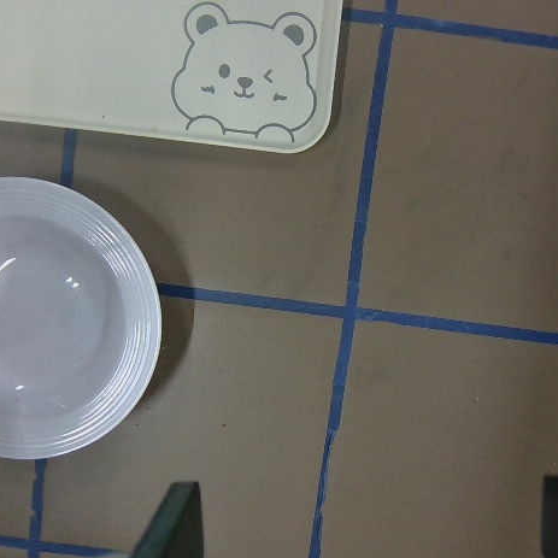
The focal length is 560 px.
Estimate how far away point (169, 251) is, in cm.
46.5
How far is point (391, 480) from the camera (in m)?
0.486
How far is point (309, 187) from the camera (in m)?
0.460
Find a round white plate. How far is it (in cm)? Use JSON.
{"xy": [50, 306], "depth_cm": 46.3}
